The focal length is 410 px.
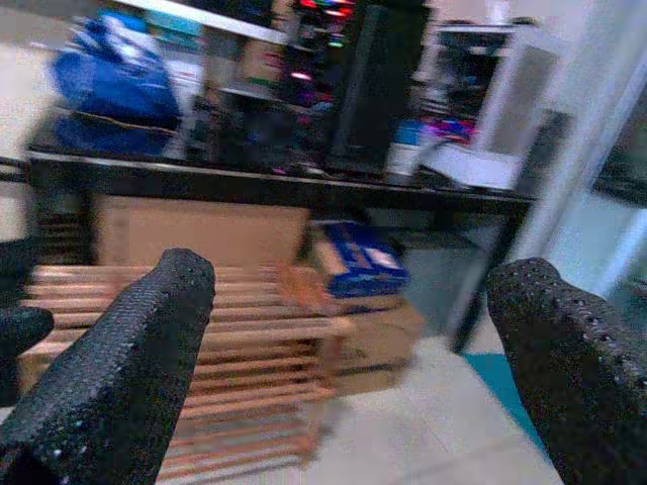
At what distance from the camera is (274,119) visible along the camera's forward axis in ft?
3.36

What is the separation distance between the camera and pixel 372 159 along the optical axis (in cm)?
99.0

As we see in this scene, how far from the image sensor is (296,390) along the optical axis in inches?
35.44

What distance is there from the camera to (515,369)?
0.297ft

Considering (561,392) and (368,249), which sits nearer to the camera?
(561,392)

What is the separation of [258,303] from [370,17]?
630 millimetres

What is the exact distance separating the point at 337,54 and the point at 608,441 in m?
1.04

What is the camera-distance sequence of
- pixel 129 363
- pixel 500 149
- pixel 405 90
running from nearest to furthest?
pixel 129 363
pixel 405 90
pixel 500 149

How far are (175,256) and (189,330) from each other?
18 mm

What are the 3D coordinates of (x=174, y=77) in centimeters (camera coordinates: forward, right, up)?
(115.8, -42.2, 46.9)

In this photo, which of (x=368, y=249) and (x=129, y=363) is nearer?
(x=129, y=363)

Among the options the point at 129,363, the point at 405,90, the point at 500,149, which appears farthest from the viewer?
the point at 500,149

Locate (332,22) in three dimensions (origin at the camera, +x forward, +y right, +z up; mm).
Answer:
(974, 24, 527)

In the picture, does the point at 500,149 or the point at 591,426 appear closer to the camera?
the point at 591,426

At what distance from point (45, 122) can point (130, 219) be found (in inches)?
12.12

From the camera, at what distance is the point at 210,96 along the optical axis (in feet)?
3.56

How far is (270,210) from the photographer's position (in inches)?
37.44

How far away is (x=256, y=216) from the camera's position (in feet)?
3.09

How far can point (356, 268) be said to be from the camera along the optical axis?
1053mm

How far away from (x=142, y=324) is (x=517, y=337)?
0.08 metres

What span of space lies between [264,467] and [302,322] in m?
0.44

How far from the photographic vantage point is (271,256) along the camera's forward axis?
100.3 centimetres

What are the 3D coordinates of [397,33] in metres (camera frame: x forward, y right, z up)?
(0.841, 0.158, 0.432)
